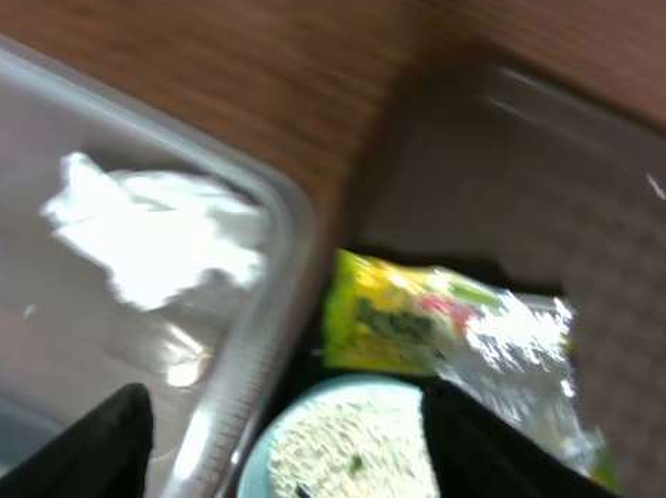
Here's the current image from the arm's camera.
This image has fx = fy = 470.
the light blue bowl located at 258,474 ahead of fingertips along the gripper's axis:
9 centimeters.
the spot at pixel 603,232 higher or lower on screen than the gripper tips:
Higher.
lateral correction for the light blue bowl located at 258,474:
Left.
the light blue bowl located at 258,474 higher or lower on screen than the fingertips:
Lower.
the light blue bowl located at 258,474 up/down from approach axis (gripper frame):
Down by 13 centimeters.
